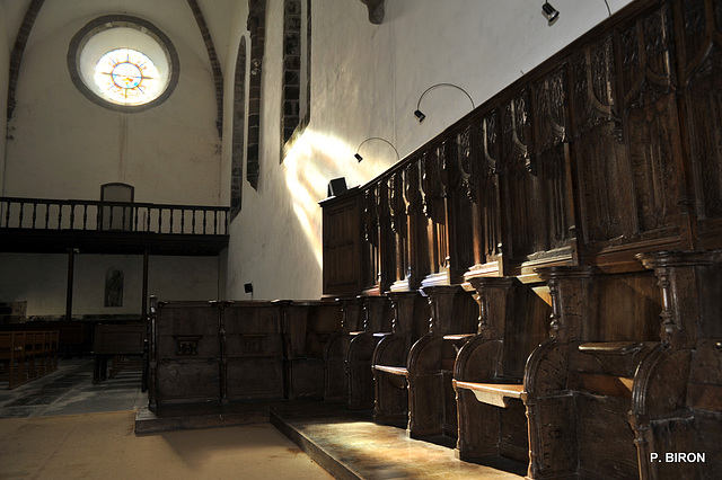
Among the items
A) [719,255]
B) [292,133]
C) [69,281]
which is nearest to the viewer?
[719,255]

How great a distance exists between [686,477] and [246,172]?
39.9ft

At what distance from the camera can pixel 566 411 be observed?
100 inches

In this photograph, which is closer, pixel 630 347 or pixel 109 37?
pixel 630 347

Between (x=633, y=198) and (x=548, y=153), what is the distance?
2.23 ft

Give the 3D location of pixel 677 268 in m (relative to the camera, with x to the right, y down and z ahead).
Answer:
(1.08, 0.10, 2.02)

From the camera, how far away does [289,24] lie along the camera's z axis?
33.4 ft

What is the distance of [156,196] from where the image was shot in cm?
1698

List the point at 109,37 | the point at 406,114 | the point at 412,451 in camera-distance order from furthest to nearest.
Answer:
the point at 109,37 → the point at 406,114 → the point at 412,451

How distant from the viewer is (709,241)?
2.16 meters

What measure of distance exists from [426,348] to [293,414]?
175cm

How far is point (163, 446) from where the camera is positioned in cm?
425

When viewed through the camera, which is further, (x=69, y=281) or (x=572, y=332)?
(x=69, y=281)

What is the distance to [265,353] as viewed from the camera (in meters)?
5.96

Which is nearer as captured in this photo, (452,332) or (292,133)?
(452,332)

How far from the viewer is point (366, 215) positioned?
5.77 metres

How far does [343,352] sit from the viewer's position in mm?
5445

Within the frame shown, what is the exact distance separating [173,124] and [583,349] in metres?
16.8

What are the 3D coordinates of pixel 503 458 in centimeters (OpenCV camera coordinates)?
(75, 114, 309)

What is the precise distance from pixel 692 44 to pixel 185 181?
649 inches

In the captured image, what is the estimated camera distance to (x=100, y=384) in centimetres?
840

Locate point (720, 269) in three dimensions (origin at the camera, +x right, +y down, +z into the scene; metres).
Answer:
(1.26, 0.10, 2.06)

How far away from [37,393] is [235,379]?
314 cm
